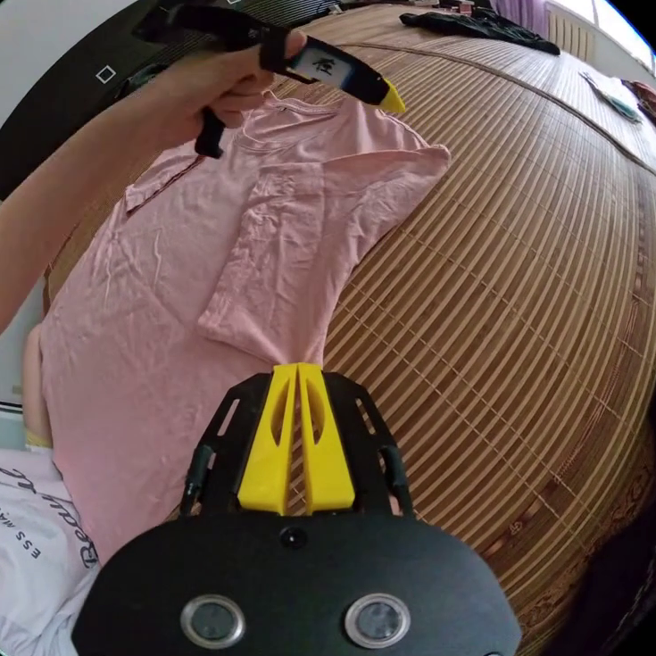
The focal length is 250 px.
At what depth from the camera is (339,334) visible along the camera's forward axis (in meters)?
0.372

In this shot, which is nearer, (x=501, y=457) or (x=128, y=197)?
(x=501, y=457)

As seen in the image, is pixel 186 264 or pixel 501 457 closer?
pixel 501 457

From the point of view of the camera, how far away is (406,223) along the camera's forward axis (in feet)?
1.284

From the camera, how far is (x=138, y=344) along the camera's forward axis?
0.455 m

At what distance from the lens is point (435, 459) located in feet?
0.948

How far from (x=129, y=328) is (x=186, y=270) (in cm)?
20.5

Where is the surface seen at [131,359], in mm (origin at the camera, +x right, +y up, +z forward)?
(-435, -66, 450)

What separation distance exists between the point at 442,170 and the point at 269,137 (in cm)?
43.8

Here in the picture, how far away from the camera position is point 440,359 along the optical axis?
325mm

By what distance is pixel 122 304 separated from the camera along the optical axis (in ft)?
1.666

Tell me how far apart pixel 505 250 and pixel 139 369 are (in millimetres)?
718

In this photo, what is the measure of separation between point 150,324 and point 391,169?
577mm

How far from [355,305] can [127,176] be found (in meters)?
1.243

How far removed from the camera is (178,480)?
348 mm

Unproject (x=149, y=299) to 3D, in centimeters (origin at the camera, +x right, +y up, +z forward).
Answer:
(-40.4, 7.1, 48.2)

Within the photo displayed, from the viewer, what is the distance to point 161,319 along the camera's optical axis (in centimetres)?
45.5

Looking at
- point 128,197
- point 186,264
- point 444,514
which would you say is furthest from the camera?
point 128,197

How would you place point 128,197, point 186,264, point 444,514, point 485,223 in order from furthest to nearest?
point 128,197 → point 186,264 → point 485,223 → point 444,514

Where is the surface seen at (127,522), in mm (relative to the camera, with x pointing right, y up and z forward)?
(-441, -444, 340)

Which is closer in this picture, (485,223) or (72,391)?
(485,223)

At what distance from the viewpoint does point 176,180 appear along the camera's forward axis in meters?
0.611

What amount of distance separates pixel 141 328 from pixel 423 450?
591 mm
